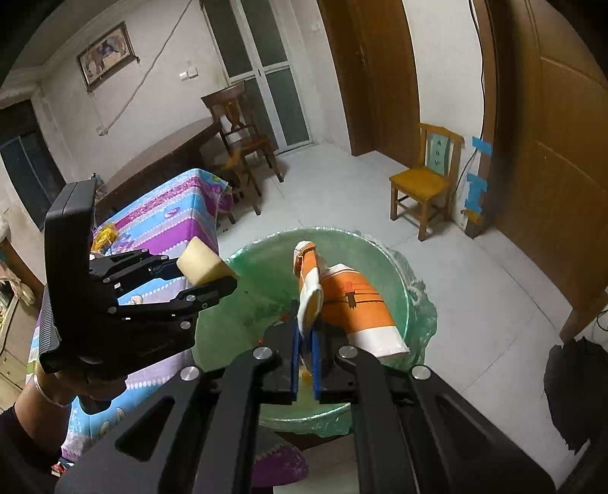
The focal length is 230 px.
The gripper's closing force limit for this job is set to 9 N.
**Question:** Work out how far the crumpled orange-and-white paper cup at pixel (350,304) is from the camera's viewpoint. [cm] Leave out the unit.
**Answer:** 11.9

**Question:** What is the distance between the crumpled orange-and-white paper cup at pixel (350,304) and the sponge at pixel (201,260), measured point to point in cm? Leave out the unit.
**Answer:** 12.2

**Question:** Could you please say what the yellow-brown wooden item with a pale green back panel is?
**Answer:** It is a small wooden chair.

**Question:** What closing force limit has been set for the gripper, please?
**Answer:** The gripper's closing force limit is set to 9 N.

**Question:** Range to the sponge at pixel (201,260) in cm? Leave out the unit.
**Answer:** 17.4

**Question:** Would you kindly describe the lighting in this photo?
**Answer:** Fairly bright indoor light.

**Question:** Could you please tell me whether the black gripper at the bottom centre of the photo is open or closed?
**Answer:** Closed, or nearly so.

